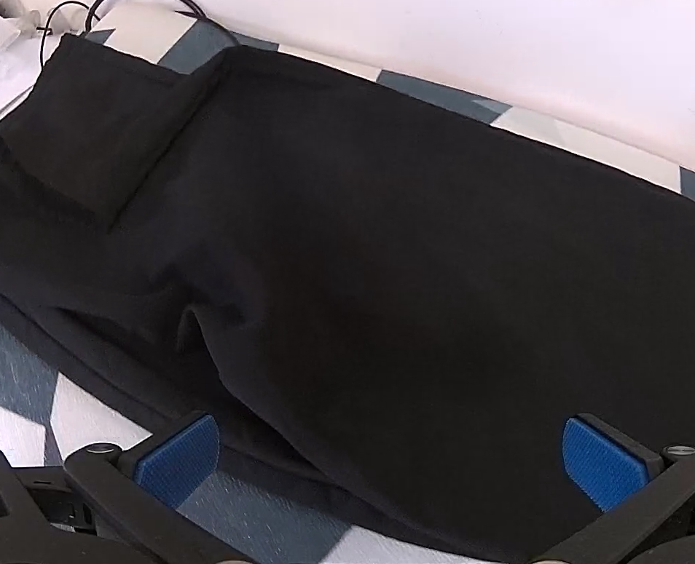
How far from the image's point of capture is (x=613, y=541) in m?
0.065

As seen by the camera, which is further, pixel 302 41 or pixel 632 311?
pixel 302 41

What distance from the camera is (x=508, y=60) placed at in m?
0.394

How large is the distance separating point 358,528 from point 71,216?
0.245 metres

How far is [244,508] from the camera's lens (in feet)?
0.783

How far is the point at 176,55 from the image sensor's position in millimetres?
409

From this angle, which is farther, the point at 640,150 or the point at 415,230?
the point at 640,150

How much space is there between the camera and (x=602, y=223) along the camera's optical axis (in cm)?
33.8

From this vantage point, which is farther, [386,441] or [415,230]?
[415,230]

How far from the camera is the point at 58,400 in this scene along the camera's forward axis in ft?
0.857

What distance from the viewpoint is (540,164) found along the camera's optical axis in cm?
35.8

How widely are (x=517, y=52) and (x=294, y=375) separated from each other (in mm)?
303

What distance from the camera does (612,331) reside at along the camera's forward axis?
30.0 cm

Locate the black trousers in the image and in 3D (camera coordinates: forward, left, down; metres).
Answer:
[388, 260], at (0.307, -0.023, -0.012)

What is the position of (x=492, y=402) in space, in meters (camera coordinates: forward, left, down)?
(0.266, -0.073, 0.061)

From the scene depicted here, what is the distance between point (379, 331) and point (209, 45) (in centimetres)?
29.4

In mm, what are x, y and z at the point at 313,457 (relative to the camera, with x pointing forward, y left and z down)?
(232, 16, 77)

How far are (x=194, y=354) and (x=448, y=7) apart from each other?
0.308 meters
